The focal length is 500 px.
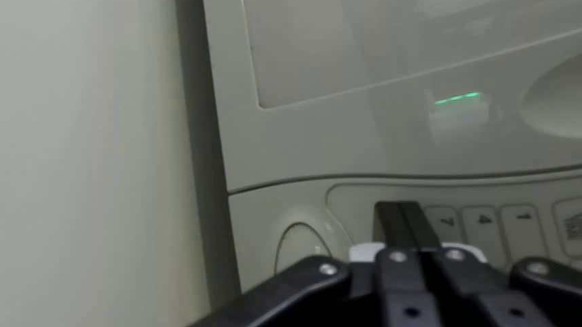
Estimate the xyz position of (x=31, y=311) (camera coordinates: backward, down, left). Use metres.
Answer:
(-0.127, 0.038, 0.066)

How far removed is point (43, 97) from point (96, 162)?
2.5 centimetres

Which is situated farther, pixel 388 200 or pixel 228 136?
pixel 228 136

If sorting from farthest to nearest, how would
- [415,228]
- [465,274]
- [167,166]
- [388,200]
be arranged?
[167,166]
[388,200]
[415,228]
[465,274]

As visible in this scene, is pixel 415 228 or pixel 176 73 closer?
pixel 415 228

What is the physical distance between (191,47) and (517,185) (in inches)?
6.16

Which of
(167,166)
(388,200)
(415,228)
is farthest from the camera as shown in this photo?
(167,166)

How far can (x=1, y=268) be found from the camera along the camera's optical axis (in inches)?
4.80

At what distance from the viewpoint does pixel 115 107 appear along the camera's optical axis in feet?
0.58

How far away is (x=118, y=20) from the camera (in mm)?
191

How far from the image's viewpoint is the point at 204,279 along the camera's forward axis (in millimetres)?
203

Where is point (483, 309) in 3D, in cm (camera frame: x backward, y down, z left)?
(-9.6, 2.9, -3.8)

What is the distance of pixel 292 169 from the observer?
0.624 ft

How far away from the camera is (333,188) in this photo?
0.18 m

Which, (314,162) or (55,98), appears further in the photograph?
(314,162)

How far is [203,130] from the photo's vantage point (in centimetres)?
22.9

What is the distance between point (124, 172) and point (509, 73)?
0.13m

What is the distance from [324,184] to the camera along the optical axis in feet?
0.60

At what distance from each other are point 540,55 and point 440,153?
0.140 ft

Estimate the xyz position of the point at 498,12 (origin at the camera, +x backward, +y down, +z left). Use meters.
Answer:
(-0.167, -0.050, -0.069)

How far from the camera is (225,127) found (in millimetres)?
209

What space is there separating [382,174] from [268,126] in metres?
0.05
